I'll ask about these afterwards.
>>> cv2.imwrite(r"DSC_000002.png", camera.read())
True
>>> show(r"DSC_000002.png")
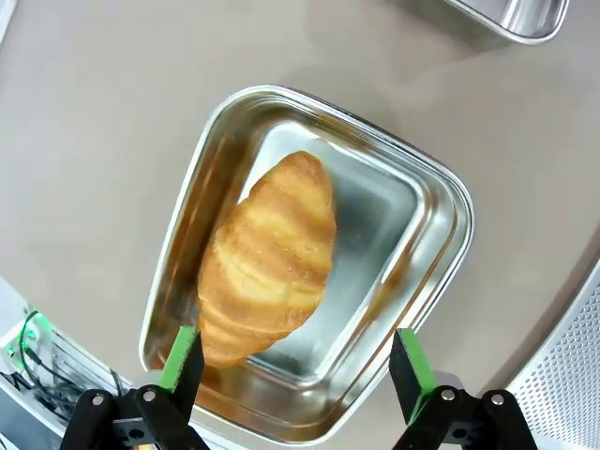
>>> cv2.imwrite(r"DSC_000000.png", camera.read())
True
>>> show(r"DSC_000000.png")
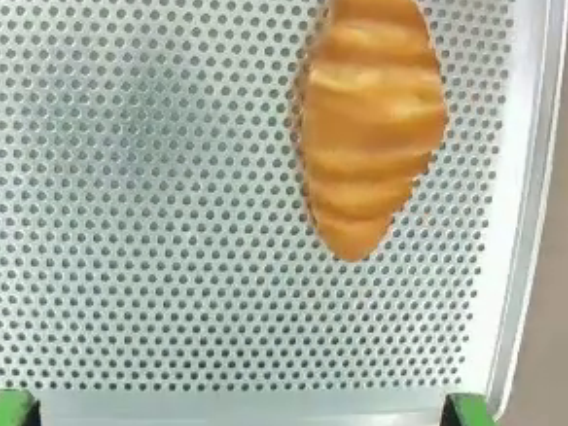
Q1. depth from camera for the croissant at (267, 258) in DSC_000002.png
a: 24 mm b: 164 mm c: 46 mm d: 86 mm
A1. b

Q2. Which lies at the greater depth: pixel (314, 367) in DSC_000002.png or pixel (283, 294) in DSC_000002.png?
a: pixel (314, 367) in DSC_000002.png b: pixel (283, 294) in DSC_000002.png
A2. a

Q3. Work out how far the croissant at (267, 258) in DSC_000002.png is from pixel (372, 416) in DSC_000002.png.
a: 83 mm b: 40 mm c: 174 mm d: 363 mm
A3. c

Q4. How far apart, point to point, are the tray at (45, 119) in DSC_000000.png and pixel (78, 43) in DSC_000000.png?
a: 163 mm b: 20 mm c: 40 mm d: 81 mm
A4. c

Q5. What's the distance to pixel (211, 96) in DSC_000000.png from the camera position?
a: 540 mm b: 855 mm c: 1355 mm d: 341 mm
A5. d

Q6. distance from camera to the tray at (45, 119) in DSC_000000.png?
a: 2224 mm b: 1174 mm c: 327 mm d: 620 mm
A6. c

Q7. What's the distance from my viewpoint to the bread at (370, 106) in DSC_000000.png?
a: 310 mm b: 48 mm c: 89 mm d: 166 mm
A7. a

